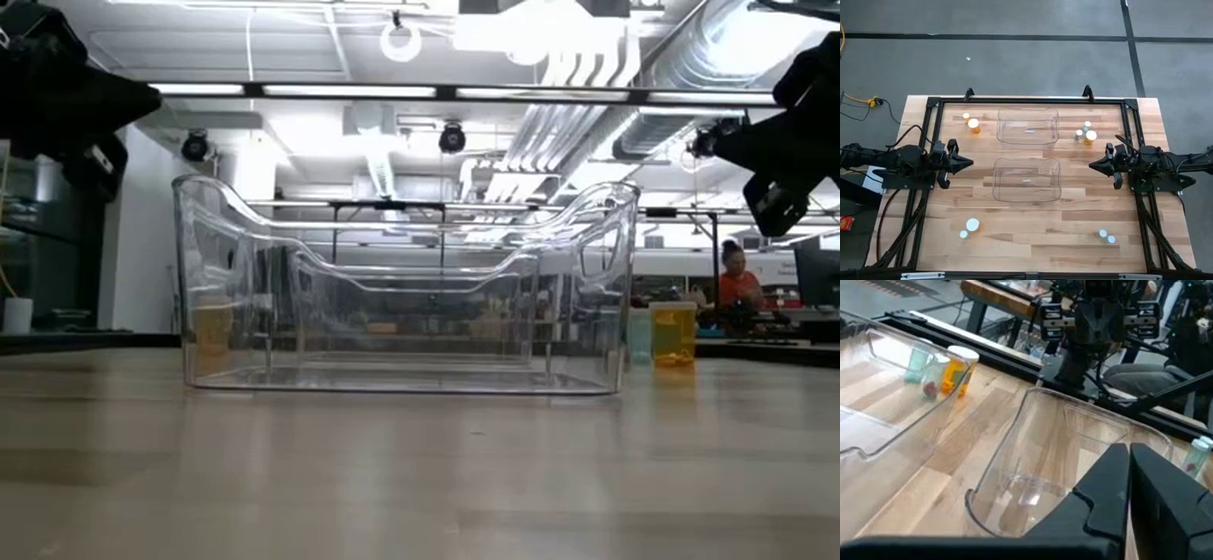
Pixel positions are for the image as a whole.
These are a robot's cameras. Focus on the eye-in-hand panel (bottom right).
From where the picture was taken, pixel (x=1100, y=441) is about 0.606 meters away.
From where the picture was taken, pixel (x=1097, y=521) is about 0.062 meters away.
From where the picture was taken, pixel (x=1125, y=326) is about 0.582 meters away.
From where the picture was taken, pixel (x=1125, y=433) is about 0.666 meters away.
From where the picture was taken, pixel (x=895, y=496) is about 0.389 meters away.
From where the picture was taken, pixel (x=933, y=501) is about 0.389 meters away.
